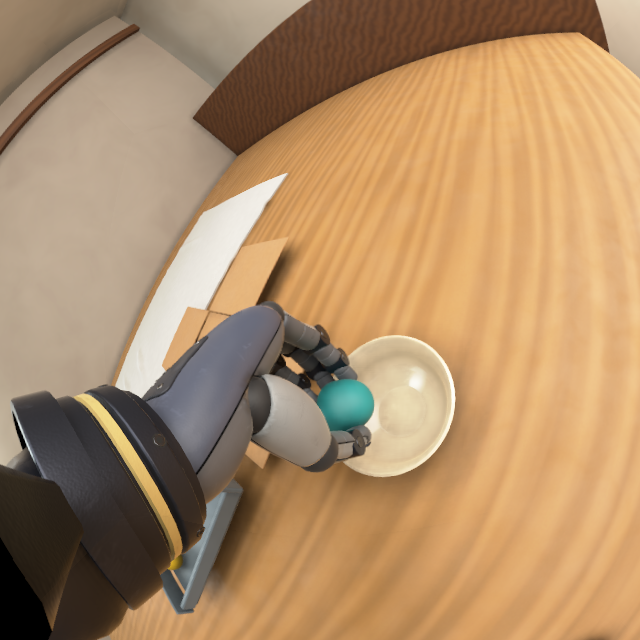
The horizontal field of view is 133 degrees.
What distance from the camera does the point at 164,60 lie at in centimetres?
95.8

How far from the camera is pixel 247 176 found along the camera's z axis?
3.191 feet

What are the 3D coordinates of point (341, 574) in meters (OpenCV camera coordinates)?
(0.020, 0.234, 0.177)

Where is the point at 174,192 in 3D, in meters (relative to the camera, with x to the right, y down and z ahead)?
(-0.798, -0.699, 1.255)

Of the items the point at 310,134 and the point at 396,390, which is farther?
the point at 310,134

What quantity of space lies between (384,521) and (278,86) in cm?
143.9

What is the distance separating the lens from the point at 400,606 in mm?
132

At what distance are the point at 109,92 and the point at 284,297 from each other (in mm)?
1691

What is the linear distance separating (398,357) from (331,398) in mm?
84

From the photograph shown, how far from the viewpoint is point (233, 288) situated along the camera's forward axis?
48.0cm

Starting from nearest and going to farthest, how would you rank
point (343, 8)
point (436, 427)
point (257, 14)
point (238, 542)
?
1. point (436, 427)
2. point (238, 542)
3. point (343, 8)
4. point (257, 14)

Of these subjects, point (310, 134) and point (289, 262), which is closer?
point (289, 262)

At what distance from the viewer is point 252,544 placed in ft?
0.808

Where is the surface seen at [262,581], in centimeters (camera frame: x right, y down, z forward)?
(-6.7, 30.3, 21.2)

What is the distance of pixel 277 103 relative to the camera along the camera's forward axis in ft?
3.329

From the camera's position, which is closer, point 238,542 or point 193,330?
point 238,542

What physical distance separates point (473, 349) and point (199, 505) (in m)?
0.224

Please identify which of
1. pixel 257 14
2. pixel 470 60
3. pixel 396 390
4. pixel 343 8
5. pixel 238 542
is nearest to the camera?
pixel 396 390

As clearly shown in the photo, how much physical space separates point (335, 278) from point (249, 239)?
1.128ft

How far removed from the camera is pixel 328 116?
757mm

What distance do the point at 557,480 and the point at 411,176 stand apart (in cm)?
40.5

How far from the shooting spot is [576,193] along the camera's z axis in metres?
0.181

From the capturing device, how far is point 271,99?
99.8cm
